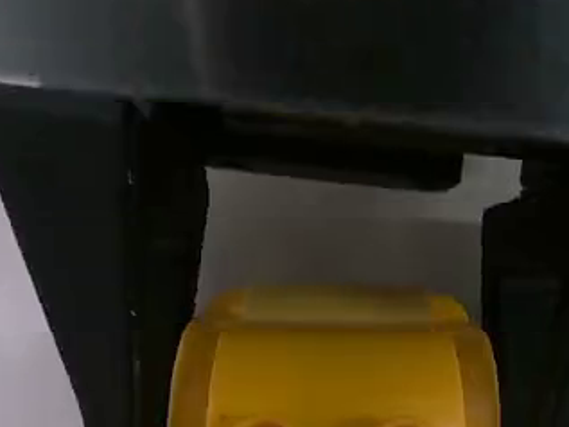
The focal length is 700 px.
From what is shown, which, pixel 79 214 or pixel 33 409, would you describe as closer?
pixel 79 214

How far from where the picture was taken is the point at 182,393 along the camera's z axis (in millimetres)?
95

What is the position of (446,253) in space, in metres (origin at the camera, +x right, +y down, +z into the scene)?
(0.037, 0.009, 0.156)

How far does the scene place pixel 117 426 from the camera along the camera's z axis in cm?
10.0

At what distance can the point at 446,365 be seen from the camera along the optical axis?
8.7 centimetres

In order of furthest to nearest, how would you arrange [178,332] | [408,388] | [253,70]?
[178,332]
[408,388]
[253,70]

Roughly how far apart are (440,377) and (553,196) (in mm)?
32

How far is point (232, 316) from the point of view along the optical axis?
0.102 metres

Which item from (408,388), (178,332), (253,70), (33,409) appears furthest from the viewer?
(33,409)

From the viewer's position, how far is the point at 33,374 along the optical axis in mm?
148

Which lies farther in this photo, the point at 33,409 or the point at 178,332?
the point at 33,409

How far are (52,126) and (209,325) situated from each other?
0.111 ft

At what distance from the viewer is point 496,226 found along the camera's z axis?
122 millimetres

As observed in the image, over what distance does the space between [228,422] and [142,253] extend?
0.025 m

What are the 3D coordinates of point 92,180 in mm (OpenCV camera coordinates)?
(-23, -4, 87)

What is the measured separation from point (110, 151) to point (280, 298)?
1.35 inches

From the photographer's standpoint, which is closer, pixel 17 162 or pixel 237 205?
pixel 17 162

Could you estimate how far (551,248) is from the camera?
9.8 cm

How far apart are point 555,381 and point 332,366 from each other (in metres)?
0.032

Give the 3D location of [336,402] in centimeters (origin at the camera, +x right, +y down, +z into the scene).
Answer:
(0.6, 2.3, 8.5)

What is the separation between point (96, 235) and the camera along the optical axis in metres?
0.090

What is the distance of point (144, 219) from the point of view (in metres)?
0.093

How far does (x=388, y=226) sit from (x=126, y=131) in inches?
3.42
